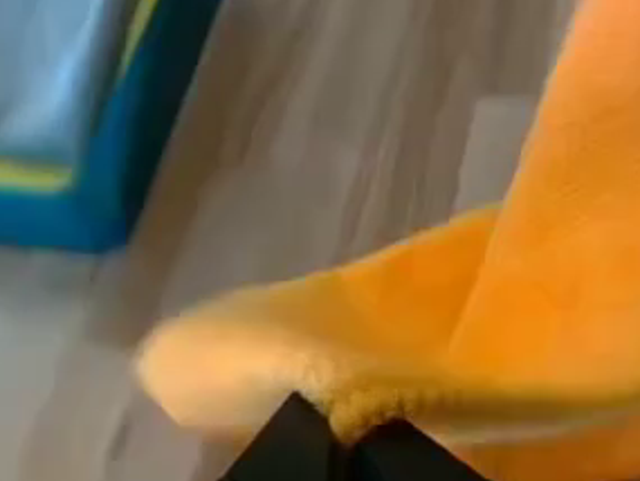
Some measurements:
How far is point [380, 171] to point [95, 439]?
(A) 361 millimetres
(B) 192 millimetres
B
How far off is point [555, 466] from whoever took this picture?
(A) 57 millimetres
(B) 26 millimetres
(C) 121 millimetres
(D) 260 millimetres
D
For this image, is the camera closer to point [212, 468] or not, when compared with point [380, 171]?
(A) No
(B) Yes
B
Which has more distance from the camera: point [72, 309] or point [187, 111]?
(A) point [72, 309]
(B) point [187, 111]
B
